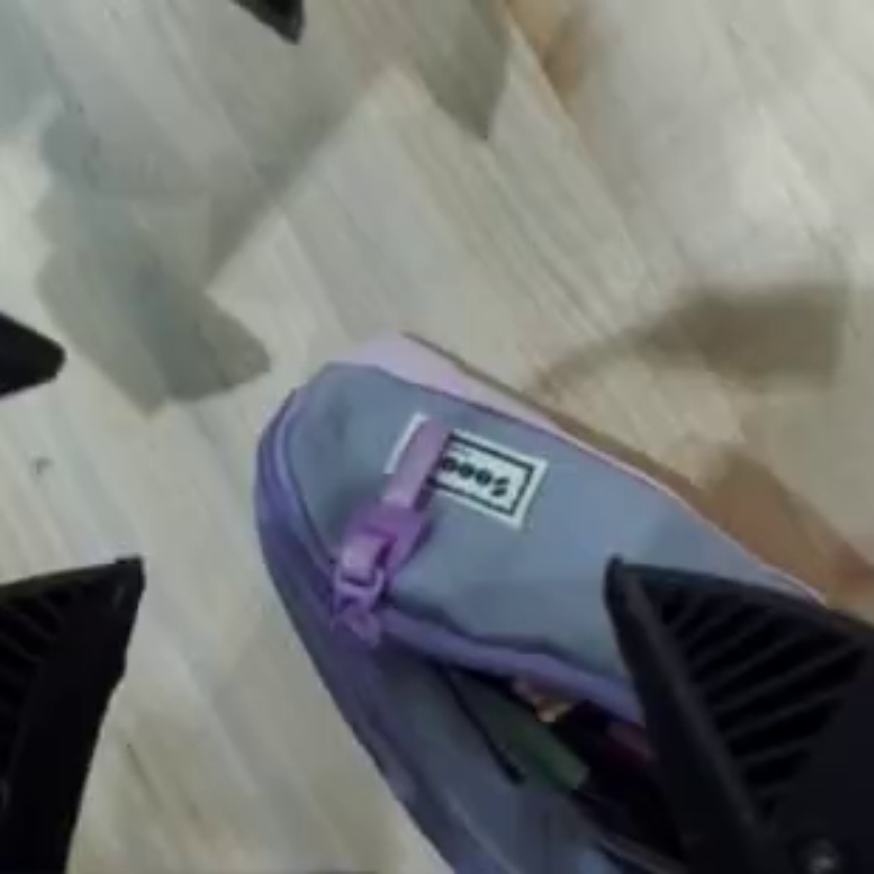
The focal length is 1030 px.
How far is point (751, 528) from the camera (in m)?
0.30
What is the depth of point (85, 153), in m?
0.36
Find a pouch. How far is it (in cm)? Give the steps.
Location: (494, 590)
Edges: (417, 821), (660, 485)
Size in pixels = sqrt((660 - 417)^2 + (821 - 485)^2) = 415 px
Real size ≈ 10.7 cm
Depth = focal length * real size / size in pixels = 1030 * 10.7 / 415 = 26.6 cm
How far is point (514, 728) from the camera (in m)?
0.27
